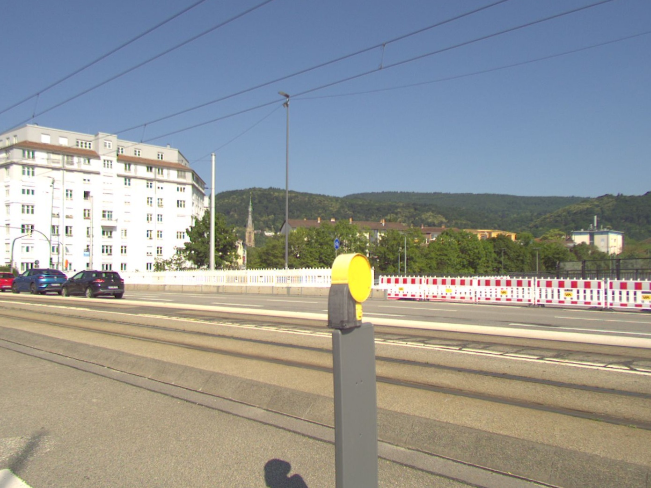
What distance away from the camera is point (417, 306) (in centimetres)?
1882

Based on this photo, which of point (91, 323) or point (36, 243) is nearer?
point (91, 323)

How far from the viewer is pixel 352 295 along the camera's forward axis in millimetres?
22544

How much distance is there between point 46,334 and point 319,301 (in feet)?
46.5

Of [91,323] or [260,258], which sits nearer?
[91,323]

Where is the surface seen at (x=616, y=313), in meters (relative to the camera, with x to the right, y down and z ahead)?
(9.31, 2.20, 15.89)

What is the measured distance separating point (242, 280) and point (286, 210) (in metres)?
5.24

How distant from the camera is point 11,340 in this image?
27.2 feet

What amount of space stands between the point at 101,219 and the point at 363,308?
68.4 meters

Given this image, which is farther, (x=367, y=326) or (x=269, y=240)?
(x=269, y=240)

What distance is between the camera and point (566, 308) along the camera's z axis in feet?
59.1

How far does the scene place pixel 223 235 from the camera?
223 ft

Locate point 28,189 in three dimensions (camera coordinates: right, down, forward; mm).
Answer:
(-44637, -8026, 66760)

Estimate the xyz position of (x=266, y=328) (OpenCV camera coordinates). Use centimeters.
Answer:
(-121, 167, 942)

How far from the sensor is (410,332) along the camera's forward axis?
910cm

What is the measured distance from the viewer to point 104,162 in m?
74.4

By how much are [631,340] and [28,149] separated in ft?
257

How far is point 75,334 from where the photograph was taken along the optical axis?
27.9 feet

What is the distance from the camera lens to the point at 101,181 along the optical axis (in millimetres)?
73952

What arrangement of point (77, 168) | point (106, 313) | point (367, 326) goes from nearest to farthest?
point (367, 326)
point (106, 313)
point (77, 168)

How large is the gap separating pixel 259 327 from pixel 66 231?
76.6m

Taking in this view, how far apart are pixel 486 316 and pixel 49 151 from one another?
243 feet

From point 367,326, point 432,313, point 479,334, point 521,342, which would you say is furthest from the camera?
point 432,313
